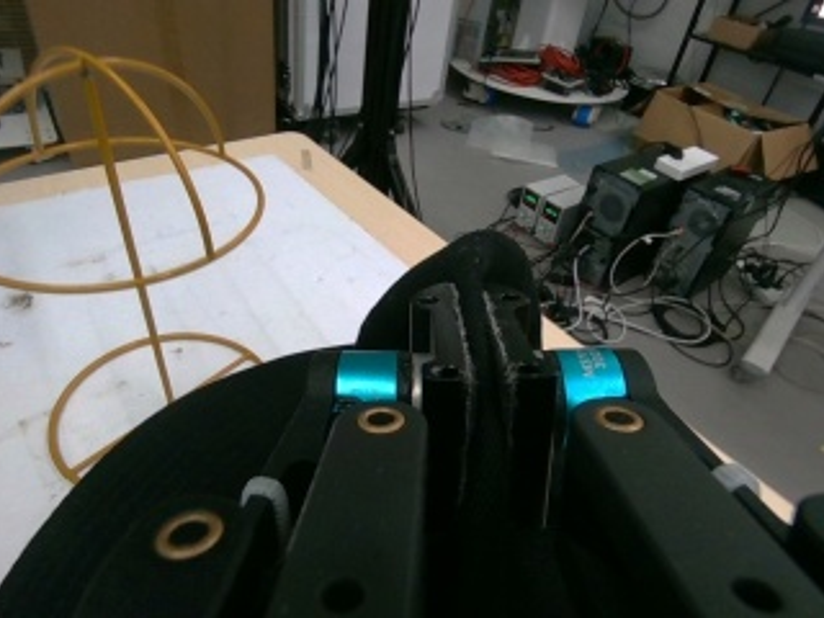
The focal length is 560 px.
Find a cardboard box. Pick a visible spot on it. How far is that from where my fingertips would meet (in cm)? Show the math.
Where the fingertips would meet: at (451, 340), depth ≈ 11.2 cm
Cardboard box: at (701, 117), depth ≈ 234.8 cm
Ahead = object depth - fingertip depth = 234.8 - 11.2 = 223.6 cm
Right of the fingertips ≈ 123.6 cm
Down from the fingertips ≈ -81.2 cm
Distance = sqrt(ahead^2 + right^2 + down^2) = sqrt(223.6^2 + 123.6^2 + (-81.2)^2) = 268.1 cm
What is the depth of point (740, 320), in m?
1.724
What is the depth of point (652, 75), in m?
3.094
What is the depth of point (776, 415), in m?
1.432
